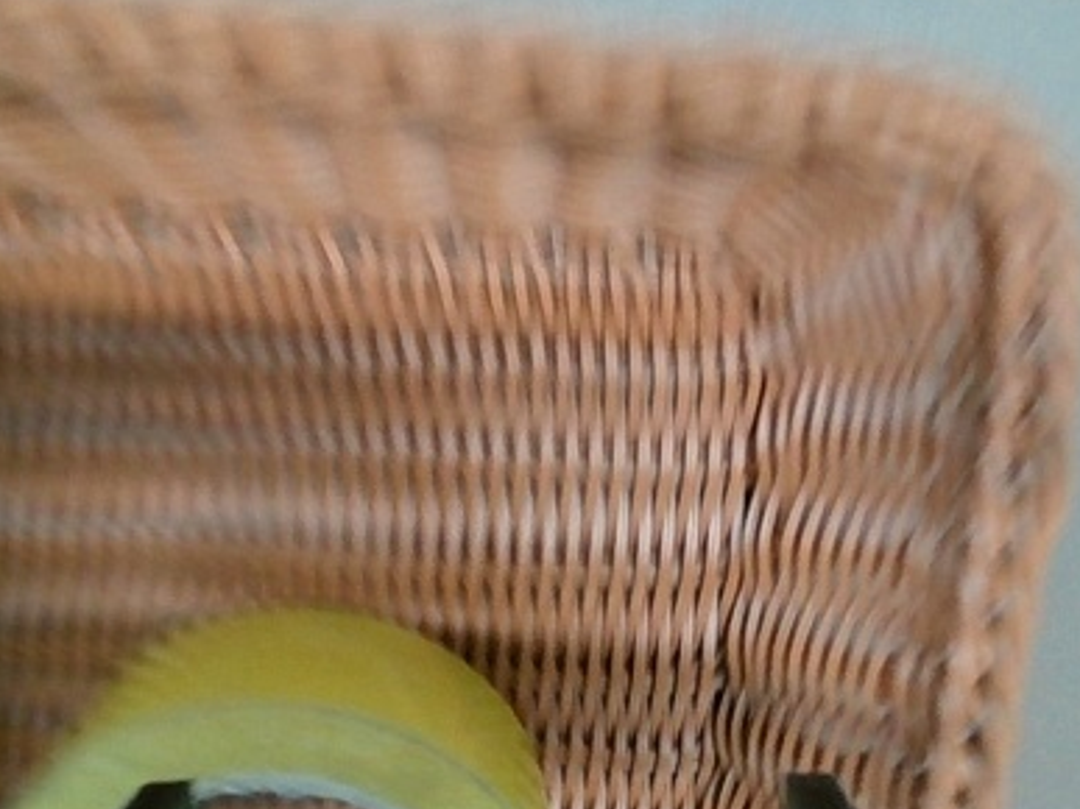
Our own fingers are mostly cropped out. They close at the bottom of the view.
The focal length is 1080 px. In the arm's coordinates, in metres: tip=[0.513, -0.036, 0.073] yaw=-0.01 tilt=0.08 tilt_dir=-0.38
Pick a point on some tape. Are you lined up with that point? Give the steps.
Tape: pixel (364, 743)
Going straight down, the gripper lands at: (483, 638)
Offset right in the image ≈ -0.021 m
Offset up in the image ≈ 0.001 m
Image right, in the arm's axes = (cos(yaw), sin(yaw)) = (cos(-0.01), sin(-0.01)) = (1.000, -0.010)
Image up, in the arm's axes = (-sin(yaw), cos(yaw)) = (0.010, 1.000)
Move = offset right * image right + offset up * image up = -0.021 * (1.000, -0.010) + 0.001 * (0.010, 1.000) = (-0.021, 0.001) m
Target = tip + move = (0.513, -0.036) + (-0.021, 0.001) = (0.492, -0.035) m
Length of the move = sqrt((-0.021)^2 + 0.001^2) = 0.021 m
Lined up (within 0.02 m)? 0.021 >= 0.02, so no
